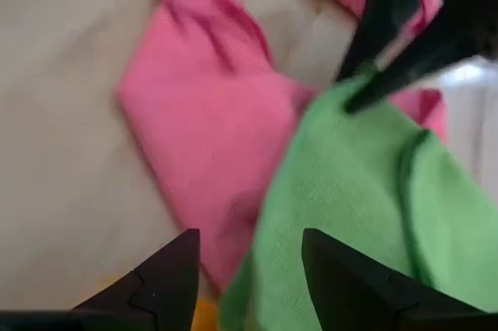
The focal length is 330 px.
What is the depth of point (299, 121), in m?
0.169
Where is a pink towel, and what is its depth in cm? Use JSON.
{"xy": [212, 107], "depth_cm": 15.9}
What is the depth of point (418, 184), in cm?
18.6
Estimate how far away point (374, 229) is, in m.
0.161
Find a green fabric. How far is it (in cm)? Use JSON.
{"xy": [371, 184], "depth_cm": 16.9}
